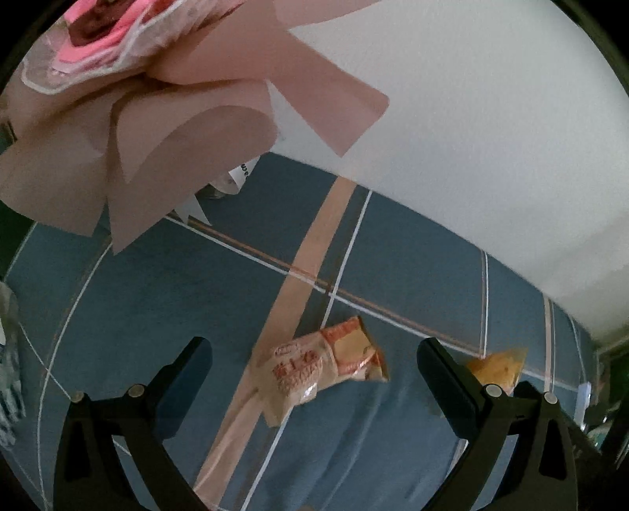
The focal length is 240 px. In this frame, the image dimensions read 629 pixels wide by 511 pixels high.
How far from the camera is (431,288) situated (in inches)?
9.99

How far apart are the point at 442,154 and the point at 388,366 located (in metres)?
0.241

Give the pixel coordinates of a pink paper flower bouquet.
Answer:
(157, 110)

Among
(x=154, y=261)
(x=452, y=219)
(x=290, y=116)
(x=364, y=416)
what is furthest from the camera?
(x=452, y=219)

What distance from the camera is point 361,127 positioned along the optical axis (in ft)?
0.486

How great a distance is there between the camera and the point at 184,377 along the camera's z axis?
7.4 centimetres

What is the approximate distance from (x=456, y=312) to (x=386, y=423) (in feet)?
0.494

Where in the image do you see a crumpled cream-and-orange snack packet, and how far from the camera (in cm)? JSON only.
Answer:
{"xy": [319, 368], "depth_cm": 15.4}

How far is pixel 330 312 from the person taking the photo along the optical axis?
21.8cm

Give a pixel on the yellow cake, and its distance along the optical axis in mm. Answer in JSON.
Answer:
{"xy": [497, 368], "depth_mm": 179}

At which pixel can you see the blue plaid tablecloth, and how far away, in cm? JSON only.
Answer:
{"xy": [393, 275], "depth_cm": 24.9}

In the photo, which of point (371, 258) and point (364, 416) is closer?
point (364, 416)

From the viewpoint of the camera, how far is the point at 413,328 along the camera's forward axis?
227mm

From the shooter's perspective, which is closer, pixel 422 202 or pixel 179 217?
pixel 179 217

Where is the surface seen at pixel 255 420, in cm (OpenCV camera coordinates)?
(-4.6, 12.0, 16.3)

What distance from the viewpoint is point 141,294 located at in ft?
0.605

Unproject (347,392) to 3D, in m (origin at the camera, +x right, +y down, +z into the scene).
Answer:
(0.029, 0.105, 0.188)

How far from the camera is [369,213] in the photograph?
0.282 meters

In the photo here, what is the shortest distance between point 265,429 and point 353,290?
15.0cm

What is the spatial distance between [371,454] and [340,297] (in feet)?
0.501

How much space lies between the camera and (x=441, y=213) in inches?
11.65
